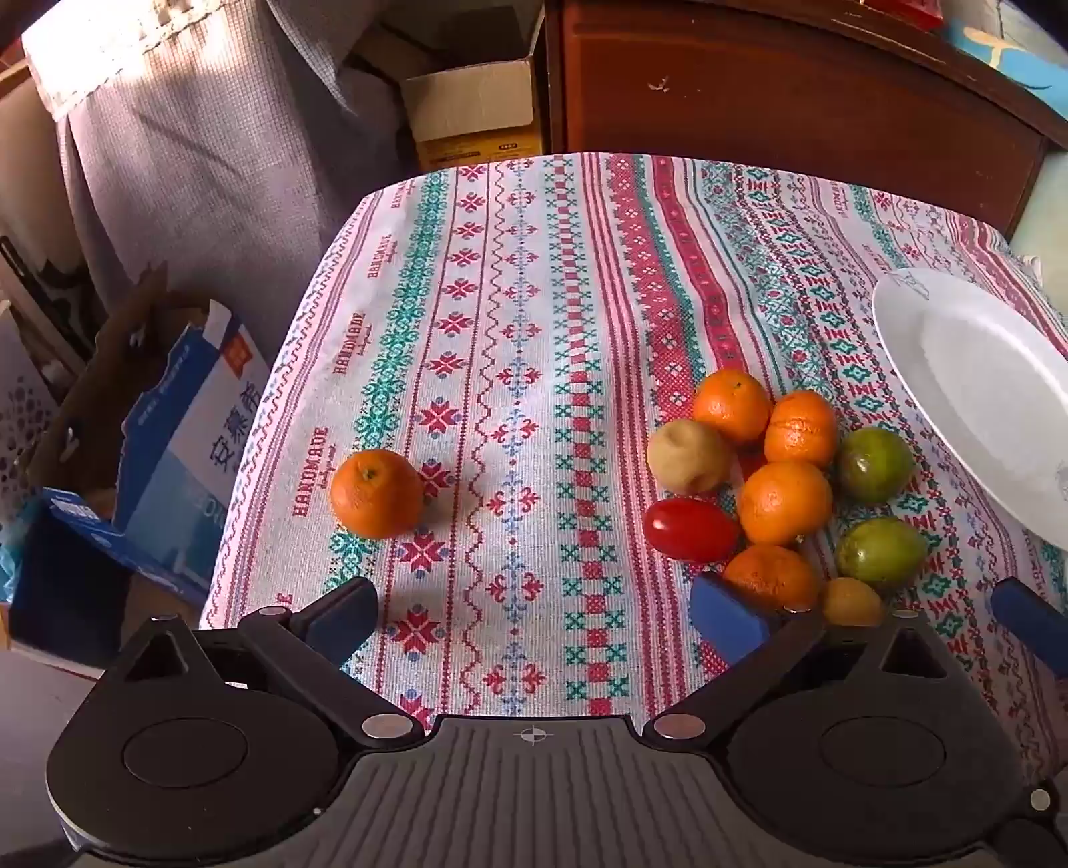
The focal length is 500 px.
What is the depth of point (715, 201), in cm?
27.9
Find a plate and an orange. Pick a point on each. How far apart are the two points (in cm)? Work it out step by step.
Plate: pixel (954, 378), depth ≈ 19.1 cm
Orange: pixel (376, 493), depth ≈ 15.3 cm
Difference in the image plane ≈ 27.6 cm
Depth difference = 19.1 - 15.3 = 3.8 cm
Distance = √(difference in the image plane² + depth difference²) = √(27.6² + 3.8²) = 27.9 cm
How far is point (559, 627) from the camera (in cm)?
14.8
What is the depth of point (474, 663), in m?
0.14
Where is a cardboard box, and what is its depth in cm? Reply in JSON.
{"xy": [139, 456], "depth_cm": 28.7}
